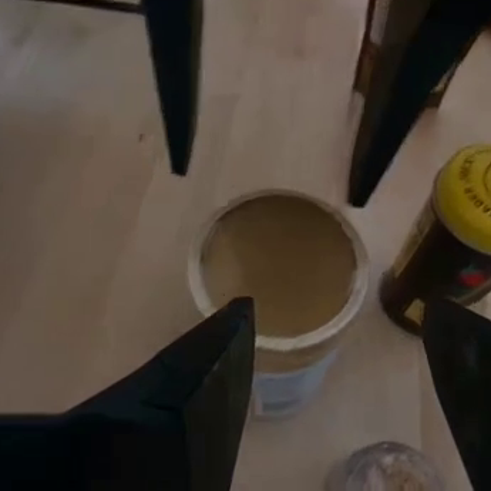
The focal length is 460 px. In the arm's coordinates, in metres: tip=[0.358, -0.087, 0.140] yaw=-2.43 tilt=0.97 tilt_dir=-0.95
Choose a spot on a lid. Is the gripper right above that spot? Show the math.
Lid: pixel (278, 268)
Spot straight below the gripper: (283, 444)
Error right in the image ≈ -0.013 m
Error up in the image ≈ 0.039 m
Image right, in the arm's axes = (cos(yaw), sin(yaw)) = (cos(-2.43), sin(-2.43)) = (-0.757, -0.653)
Image up, in the arm's axes = (-sin(yaw), cos(yaw)) = (0.653, -0.757)
Move = error right · image right + error up · image up = -0.013 · (-0.757, -0.653) + 0.039 · (0.653, -0.757) = (0.035, -0.021) m
Goal = tip + move = (0.358, -0.087) + (0.035, -0.021) = (0.393, -0.108) m
Length of the move = √(0.035² + (-0.021)²) = 0.041 m
Lined up (within 0.02 m)? 0.041 ≥ 0.02, so no
